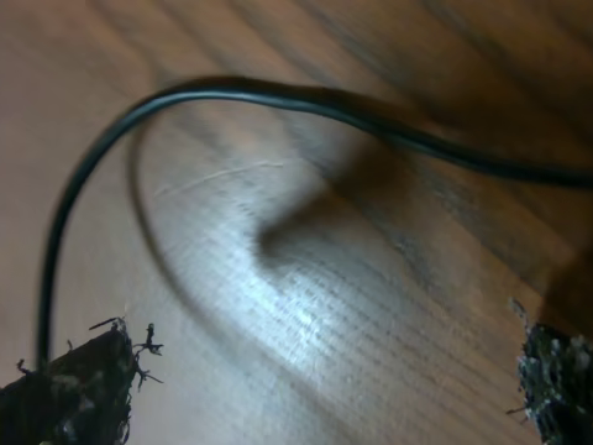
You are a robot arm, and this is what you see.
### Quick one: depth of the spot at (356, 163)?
Seen from the camera, the spot at (356, 163) lies at a depth of 105 millimetres.

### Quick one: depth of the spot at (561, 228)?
Seen from the camera, the spot at (561, 228) lies at a depth of 92 millimetres.

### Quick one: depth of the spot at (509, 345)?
Seen from the camera, the spot at (509, 345) lies at a depth of 104 millimetres.

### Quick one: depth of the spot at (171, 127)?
Seen from the camera, the spot at (171, 127) lies at a depth of 122 millimetres.

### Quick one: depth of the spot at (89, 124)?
Seen from the camera, the spot at (89, 124) lies at a depth of 133 millimetres.

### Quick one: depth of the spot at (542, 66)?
Seen from the camera, the spot at (542, 66) lies at a depth of 84 millimetres.

